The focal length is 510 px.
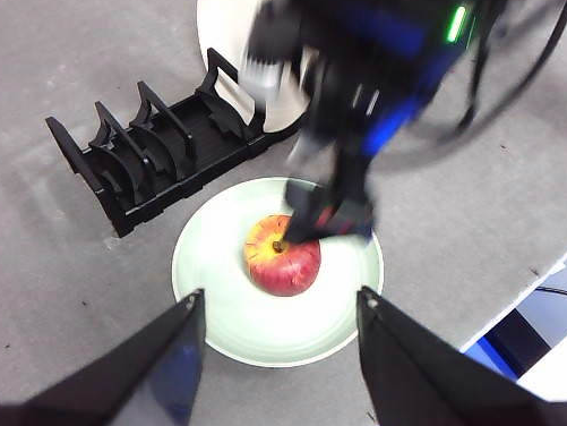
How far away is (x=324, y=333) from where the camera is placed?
0.471 meters

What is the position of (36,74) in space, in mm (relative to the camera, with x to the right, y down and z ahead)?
(-320, -180, 666)

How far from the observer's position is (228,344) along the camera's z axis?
46.0 centimetres

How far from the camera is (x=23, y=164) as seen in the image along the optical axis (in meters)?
0.584

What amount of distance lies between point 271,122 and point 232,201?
0.330 ft

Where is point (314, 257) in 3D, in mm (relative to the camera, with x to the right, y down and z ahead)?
(27, 40, 462)

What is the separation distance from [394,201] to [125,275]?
0.292m

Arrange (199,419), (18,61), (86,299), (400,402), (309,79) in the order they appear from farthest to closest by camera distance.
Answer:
(18,61)
(86,299)
(199,419)
(309,79)
(400,402)

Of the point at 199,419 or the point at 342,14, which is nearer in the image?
the point at 342,14

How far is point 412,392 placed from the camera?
3.69 inches

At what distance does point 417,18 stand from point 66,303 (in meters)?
0.415

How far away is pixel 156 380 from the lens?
94mm

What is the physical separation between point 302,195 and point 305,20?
15.1 centimetres

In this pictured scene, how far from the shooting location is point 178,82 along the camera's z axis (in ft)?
2.166

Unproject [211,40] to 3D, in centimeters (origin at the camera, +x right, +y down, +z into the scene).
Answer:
(-8.5, -20.4, 60.2)

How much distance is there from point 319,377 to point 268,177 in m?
0.226

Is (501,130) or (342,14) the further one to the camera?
(501,130)

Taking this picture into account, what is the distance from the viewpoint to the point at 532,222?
21.36 inches

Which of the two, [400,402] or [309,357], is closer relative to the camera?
[400,402]

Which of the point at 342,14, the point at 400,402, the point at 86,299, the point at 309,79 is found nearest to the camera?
the point at 400,402

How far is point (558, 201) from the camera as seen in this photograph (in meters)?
0.559

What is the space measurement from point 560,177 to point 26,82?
656mm

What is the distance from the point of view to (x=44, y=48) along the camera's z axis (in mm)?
693
